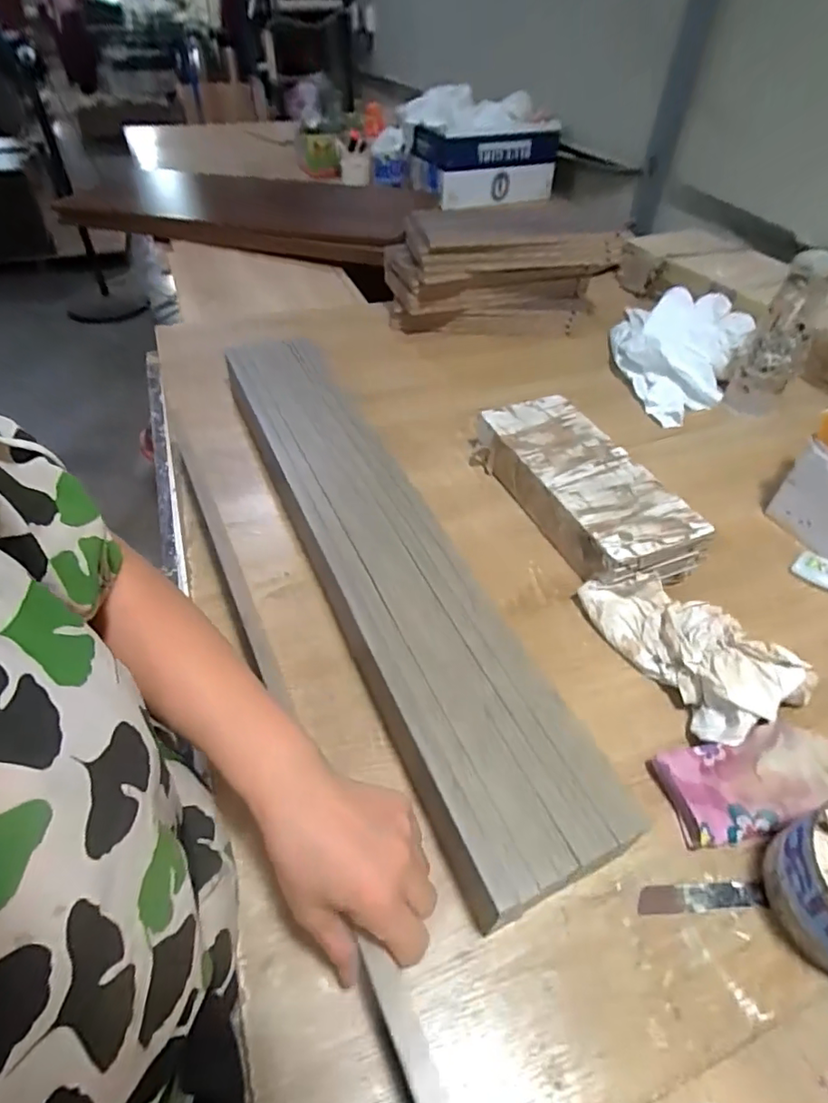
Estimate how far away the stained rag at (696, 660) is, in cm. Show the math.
Endpoints: (576, 594), (777, 716)
True size ≈ 22.6 cm
Apparent size = √((777 - 576)² + (716 - 594)²) = 235 px
Focal length ≈ 550 px
Depth = focal length · true size / apparent size = 550 · 22.6 / 235 = 52.9 cm
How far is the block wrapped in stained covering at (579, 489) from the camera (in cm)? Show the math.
Endpoints: (483, 411), (677, 579)
True size ≈ 31.8 cm
Apparent size = √((677 - 483)² + (579 - 411)²) = 257 px
Depth = focal length · true size / apparent size = 550 · 31.8 / 257 = 68.1 cm
